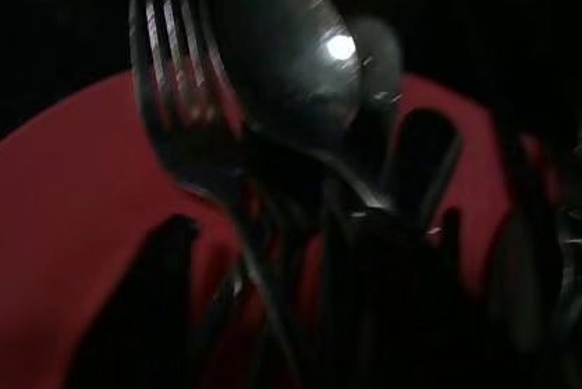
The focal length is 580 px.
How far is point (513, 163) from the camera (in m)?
0.174
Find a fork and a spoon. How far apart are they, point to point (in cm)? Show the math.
Fork: pixel (194, 141), depth ≈ 14.2 cm
Spoon: pixel (283, 41), depth ≈ 14.6 cm
Offset in the image plane ≈ 3.4 cm
Depth offset = 14.6 − 14.2 = 0.4 cm
Total distance = √(offset in the image plane² + depth offset²) = √(3.4² + 0.4²) = 3.4 cm
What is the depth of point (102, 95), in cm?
15.1
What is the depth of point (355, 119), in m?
0.143
